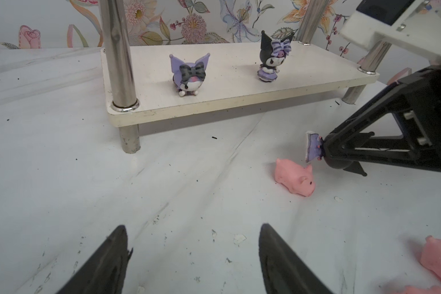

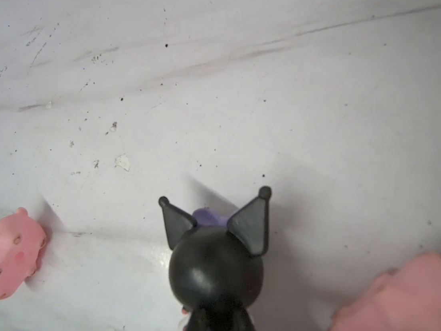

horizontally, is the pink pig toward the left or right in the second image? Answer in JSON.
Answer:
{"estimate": "left"}
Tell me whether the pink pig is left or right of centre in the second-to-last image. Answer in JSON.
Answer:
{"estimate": "right"}
